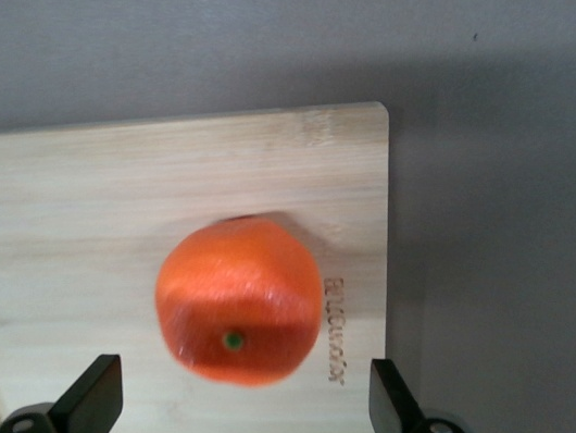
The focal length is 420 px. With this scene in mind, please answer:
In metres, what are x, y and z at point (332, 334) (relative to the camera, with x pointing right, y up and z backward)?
(0.024, -0.065, -0.232)

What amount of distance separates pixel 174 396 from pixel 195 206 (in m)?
0.13

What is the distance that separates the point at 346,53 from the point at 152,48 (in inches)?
3.51

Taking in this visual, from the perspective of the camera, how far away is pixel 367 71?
19.4cm

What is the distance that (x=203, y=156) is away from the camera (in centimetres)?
19.9

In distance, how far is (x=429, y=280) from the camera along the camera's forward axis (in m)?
0.23

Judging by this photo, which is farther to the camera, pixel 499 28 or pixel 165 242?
pixel 165 242

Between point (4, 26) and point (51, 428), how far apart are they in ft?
0.60

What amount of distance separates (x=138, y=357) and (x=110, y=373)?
0.11 meters

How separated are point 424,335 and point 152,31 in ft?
0.70

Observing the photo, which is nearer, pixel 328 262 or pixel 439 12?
pixel 439 12

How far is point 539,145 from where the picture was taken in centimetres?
20.3

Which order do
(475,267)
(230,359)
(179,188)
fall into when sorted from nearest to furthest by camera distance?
(230,359) < (179,188) < (475,267)

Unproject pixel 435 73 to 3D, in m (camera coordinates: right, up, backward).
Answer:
(0.066, 0.065, -0.193)

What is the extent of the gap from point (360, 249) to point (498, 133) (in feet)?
0.28

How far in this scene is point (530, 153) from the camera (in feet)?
0.67

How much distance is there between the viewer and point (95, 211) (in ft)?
0.69

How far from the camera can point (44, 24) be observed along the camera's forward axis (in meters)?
0.19

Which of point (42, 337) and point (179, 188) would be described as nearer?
point (179, 188)

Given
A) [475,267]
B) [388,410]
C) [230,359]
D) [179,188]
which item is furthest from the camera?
[475,267]

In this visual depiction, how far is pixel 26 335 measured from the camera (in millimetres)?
242

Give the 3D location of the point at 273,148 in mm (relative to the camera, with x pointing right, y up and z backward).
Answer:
(-7, 31, -196)

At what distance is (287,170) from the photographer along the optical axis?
200 millimetres
